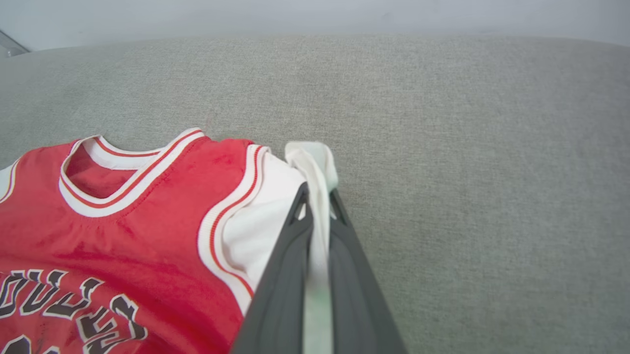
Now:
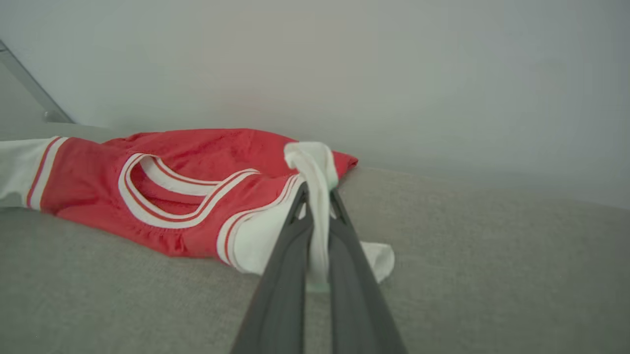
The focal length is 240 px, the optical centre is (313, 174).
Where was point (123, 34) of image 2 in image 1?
out of view
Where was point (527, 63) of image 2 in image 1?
out of view
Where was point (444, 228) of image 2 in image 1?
[435, 73]
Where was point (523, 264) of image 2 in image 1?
[500, 91]
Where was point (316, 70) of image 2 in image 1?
out of view
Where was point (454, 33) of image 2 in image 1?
out of view
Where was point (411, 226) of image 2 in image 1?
[405, 75]
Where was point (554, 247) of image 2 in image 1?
[530, 77]
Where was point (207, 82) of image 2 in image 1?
out of view
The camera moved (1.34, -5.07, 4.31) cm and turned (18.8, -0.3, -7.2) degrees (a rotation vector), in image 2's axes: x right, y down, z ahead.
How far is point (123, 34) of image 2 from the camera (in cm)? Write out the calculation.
Match in image 1: out of view, so can't triangulate
Depth by eye ~ 43.6 cm
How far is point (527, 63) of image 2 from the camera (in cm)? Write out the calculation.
Match in image 1: out of view, so can't triangulate
Depth by eye ~ 29.4 cm
